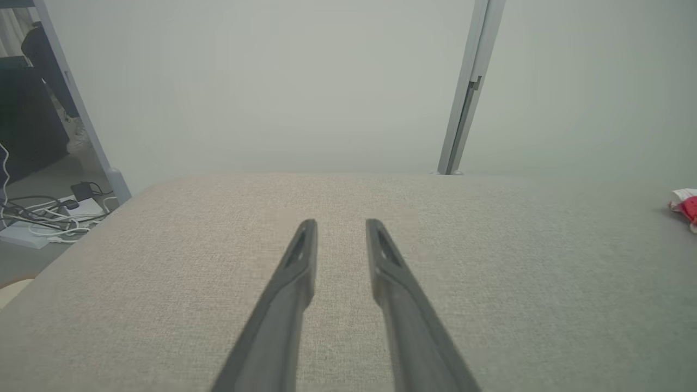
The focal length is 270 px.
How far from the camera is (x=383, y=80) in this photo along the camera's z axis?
2.182ft

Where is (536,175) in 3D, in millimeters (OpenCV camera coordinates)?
(576, -102, 810)

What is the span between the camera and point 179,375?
18.9 centimetres

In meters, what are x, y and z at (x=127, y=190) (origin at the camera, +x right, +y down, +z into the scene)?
(-0.685, -0.055, 0.804)

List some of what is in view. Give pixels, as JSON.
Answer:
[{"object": "power strip", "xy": [49, 218]}, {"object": "garment", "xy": [687, 206]}]

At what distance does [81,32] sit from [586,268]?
103.0cm

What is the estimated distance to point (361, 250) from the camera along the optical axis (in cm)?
29.8

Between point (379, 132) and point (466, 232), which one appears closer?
point (466, 232)

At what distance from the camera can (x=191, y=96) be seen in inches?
26.19

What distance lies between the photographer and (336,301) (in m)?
0.24

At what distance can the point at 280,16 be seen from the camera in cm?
58.7

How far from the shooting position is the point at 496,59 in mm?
655

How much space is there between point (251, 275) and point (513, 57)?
777 millimetres

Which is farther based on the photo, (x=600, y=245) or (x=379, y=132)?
(x=379, y=132)

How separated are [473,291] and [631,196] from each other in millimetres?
426

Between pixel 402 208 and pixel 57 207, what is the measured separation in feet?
4.42

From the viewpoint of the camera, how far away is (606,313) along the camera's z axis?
0.24m

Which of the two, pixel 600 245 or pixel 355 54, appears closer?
pixel 600 245
